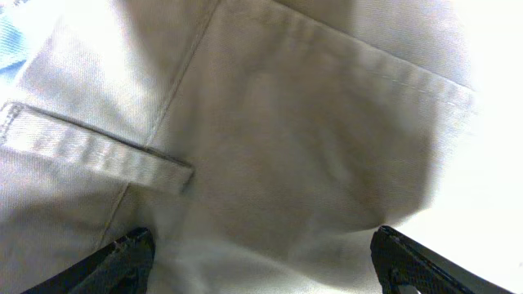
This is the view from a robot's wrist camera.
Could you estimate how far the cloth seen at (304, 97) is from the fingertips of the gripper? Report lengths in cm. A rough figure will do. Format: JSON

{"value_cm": 5}

